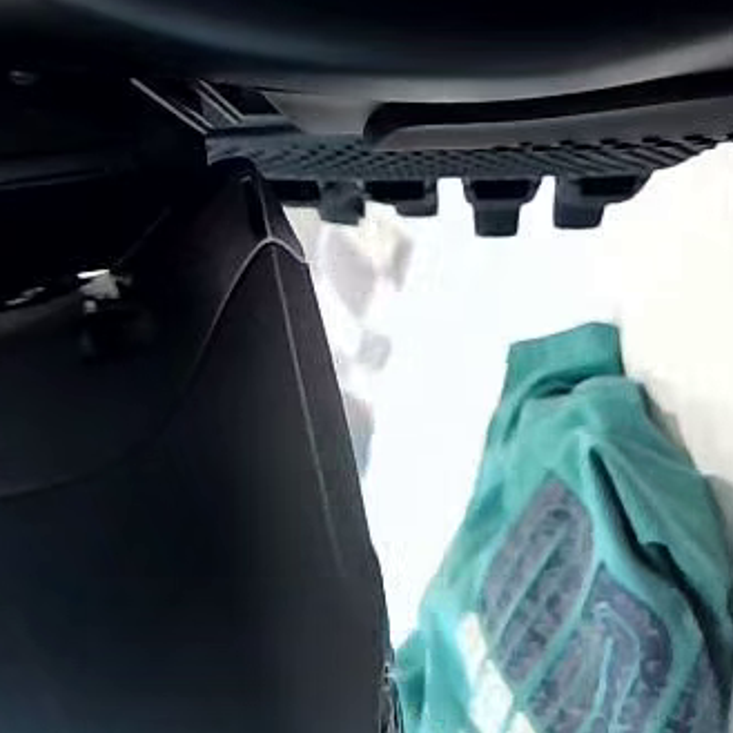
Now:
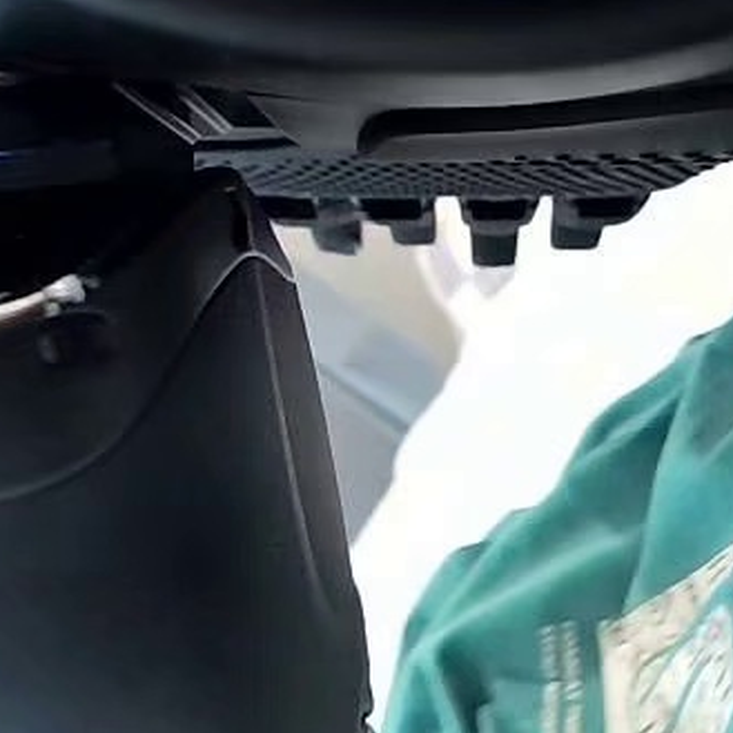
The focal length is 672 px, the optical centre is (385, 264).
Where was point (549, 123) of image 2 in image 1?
on the gripper
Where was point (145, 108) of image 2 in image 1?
on the gripper
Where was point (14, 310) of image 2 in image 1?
moved
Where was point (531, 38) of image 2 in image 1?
on the gripper
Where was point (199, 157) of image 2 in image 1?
on the gripper
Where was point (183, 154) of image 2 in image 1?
on the gripper
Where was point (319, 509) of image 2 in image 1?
on the gripper
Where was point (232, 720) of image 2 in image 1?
on the gripper
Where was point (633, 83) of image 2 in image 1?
on the gripper
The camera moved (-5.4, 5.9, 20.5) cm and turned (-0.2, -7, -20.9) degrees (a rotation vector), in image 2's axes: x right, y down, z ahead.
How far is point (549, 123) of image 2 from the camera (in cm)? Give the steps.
Match in image 1: it moves with the camera, so can't triangulate
Depth ~ 6.8 cm
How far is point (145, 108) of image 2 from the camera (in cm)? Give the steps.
Match in image 1: it moves with the camera, so can't triangulate
Depth ~ 6.2 cm
